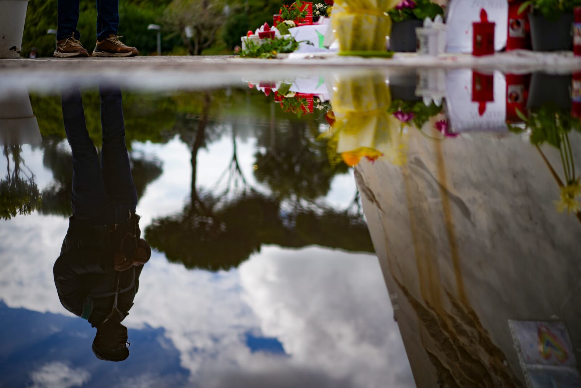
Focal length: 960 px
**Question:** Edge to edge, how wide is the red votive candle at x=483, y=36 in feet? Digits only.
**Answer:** 0.3

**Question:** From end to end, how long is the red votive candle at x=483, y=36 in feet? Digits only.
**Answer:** 0.7

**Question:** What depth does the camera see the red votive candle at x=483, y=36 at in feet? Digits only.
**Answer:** 15.3

